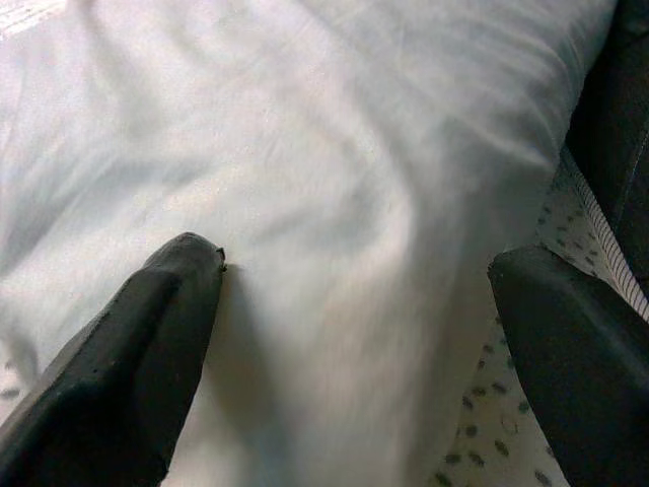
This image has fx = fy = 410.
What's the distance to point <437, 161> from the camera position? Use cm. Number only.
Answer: 13.4
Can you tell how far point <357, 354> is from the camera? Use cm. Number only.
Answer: 9.9
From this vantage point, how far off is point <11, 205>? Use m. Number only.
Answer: 0.119
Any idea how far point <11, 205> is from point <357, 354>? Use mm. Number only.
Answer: 108
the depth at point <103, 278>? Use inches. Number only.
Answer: 4.2
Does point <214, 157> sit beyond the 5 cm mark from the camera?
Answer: Yes
